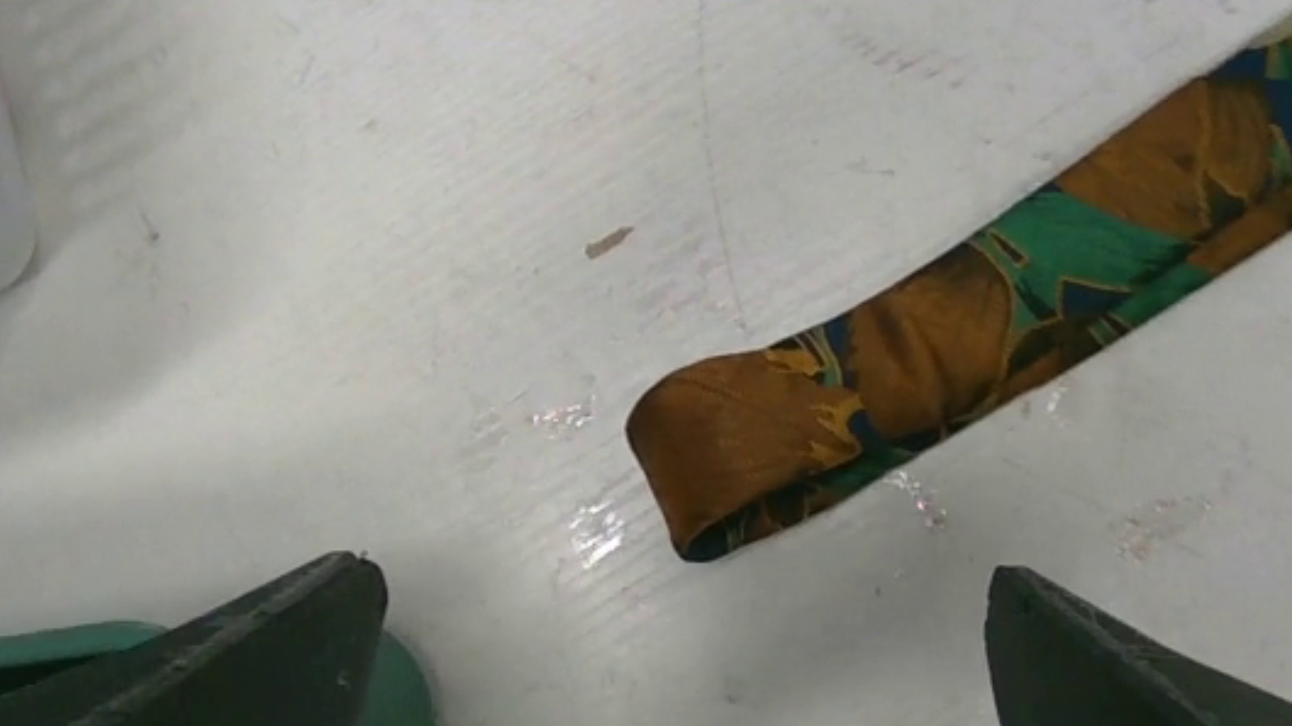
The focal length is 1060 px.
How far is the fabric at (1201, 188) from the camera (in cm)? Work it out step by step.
Physical size ≈ 3.8 cm
Edges: (1155, 109), (1244, 260)
Size in pixels = √((1244 - 1155)² + (260 - 109)²) = 175 px
Distance from the camera = focal length · physical size / size in pixels = 1060 · 3.8 / 175 = 23.0 cm
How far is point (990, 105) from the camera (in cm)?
23.7
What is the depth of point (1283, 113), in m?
0.221
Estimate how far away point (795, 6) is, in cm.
24.5
